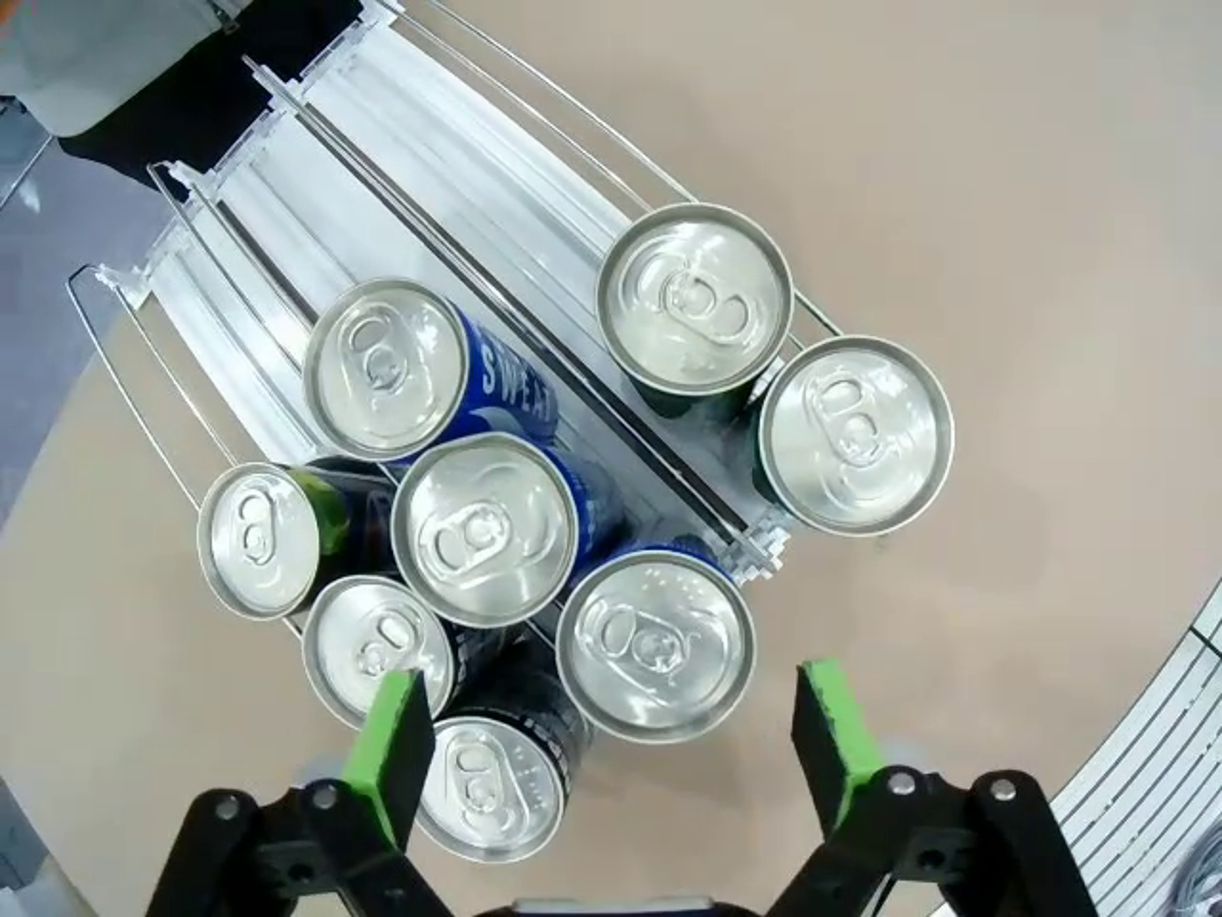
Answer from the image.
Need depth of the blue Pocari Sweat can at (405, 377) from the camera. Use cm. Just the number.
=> 18.3
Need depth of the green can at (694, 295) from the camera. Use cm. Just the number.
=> 17.5
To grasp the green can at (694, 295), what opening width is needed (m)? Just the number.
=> 0.052
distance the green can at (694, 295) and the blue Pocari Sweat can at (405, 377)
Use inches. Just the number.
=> 3.2
